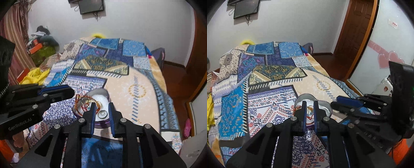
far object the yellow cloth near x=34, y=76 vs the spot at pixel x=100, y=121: The yellow cloth near x=34, y=76
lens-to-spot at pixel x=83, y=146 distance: 5.1 in
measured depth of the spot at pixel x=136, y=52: 21.5 in
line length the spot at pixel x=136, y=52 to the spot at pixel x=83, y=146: 25.9 in
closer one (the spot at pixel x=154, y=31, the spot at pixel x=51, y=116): The spot at pixel x=51, y=116
